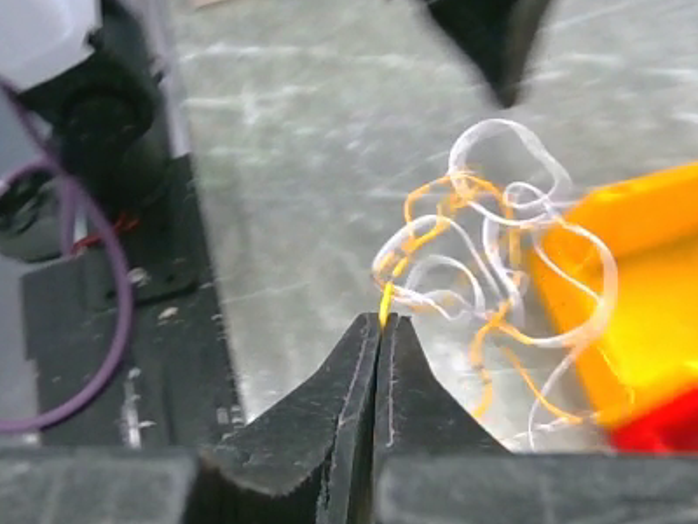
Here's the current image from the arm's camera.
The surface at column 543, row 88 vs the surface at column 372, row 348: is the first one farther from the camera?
Yep.

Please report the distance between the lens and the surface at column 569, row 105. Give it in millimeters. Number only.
521

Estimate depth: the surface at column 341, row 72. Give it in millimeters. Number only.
559

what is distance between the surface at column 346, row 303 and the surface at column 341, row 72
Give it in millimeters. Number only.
208

